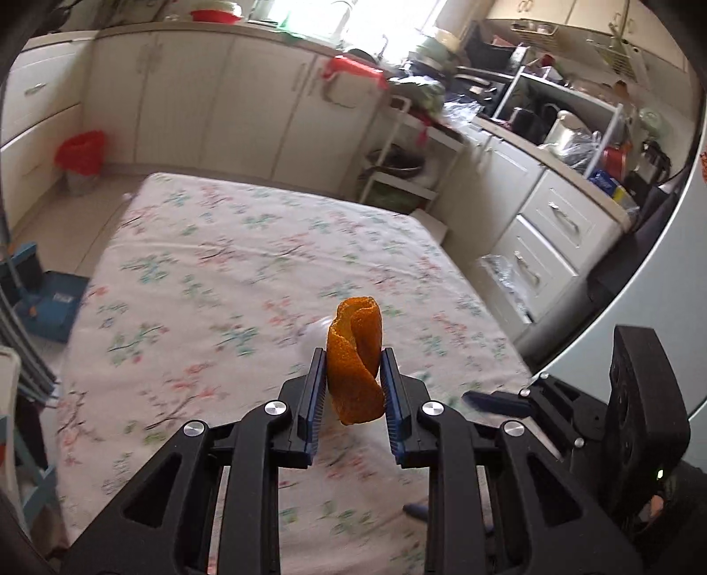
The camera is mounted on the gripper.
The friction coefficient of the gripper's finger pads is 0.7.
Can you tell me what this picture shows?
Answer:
A black gripper holds a curled piece of orange peel above a table with a floral cloth, in a kitchen with white cabinets and a cluttered counter.
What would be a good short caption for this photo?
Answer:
A gripper holding a piece of orange peel in a busy kitchen.
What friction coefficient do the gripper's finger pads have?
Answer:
A coefficient of 0.7
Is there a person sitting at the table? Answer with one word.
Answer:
No
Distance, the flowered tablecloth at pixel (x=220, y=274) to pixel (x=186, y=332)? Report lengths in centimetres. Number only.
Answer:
7.4
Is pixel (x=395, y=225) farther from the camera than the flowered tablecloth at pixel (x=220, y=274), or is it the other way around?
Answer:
pixel (x=395, y=225)
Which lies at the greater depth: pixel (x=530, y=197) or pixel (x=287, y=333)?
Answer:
pixel (x=530, y=197)
